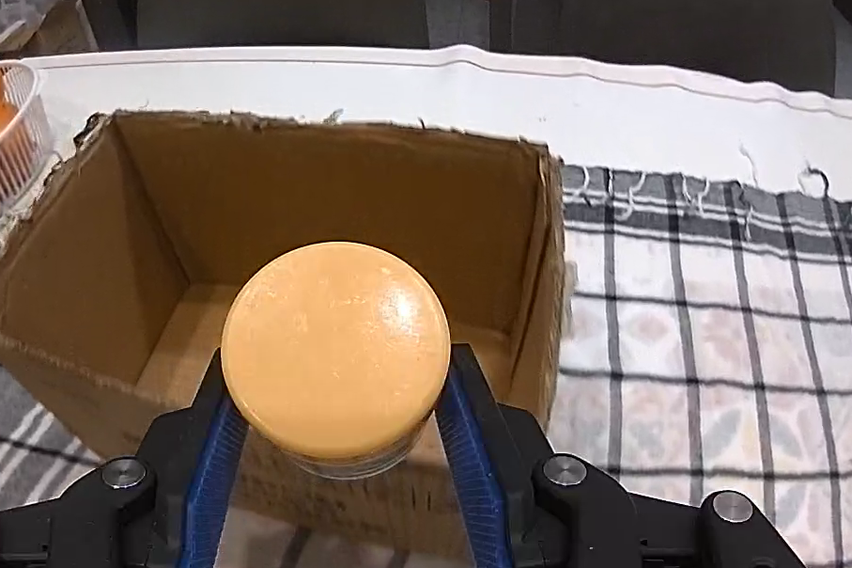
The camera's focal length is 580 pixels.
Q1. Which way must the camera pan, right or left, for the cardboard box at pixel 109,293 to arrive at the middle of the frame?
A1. left

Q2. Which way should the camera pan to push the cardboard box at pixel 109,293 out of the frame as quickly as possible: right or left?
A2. right

